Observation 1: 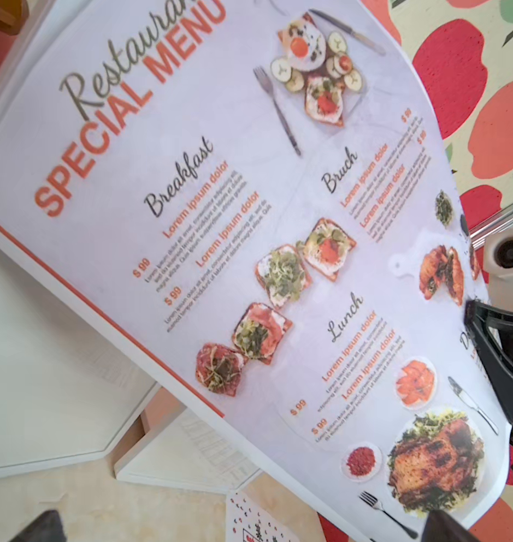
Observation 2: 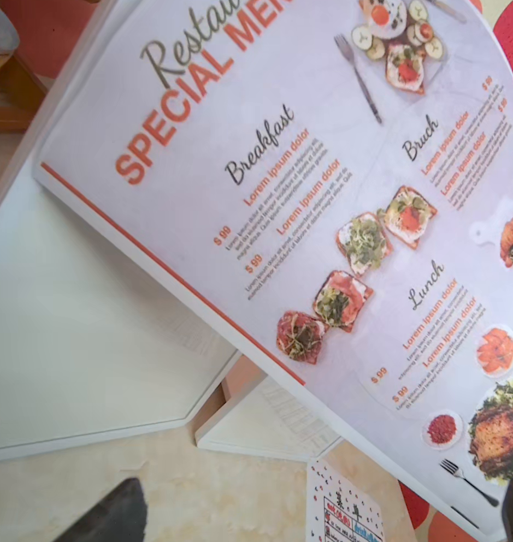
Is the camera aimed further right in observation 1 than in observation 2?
yes
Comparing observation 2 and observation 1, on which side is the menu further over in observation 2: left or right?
right
